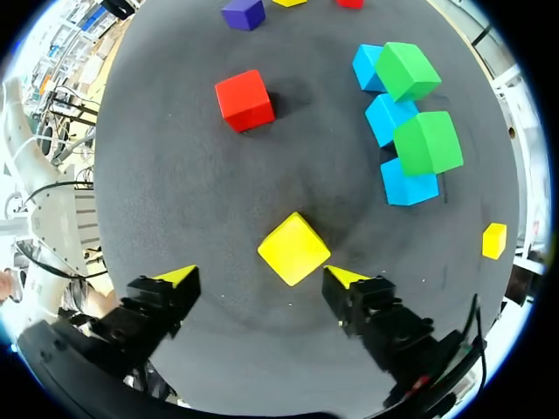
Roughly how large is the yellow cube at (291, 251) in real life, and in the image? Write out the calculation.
Actual size ≈ 3.0 cm
Edge pixels: (272, 268), (314, 232)
Size in the image = √((314 − 272)² + (268 − 232)²) = 55 px
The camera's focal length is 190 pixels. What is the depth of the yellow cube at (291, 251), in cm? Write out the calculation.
Depth = focal length × actual size ÷ size in the image = 190 × 3.0 ÷ 55 = 10.4 cm
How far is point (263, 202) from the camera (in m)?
0.13
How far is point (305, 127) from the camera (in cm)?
12.3
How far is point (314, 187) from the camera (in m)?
0.12
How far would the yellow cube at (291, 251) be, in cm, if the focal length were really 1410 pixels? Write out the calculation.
Depth = focal length × actual size ÷ size in the image = 1410 × 3.0 ÷ 55 = 76.9 cm
